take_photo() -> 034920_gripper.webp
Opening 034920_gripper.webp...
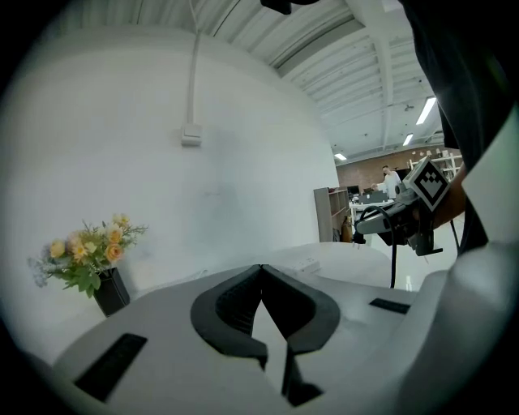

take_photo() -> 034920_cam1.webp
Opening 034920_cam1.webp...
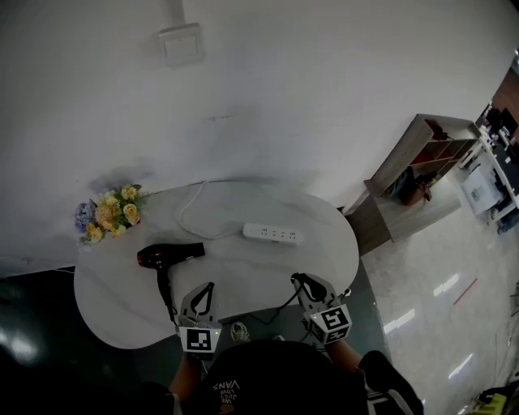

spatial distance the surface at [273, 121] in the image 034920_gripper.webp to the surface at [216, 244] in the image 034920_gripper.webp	951 millimeters.
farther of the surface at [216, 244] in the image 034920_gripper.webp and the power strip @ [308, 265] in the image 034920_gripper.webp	The surface at [216, 244] in the image 034920_gripper.webp.
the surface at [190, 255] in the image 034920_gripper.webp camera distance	445 millimeters.
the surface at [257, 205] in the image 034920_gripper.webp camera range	683 millimeters.
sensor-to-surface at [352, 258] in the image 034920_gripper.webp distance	370 millimeters.
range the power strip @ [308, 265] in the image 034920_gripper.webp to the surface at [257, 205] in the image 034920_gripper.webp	413 millimeters.
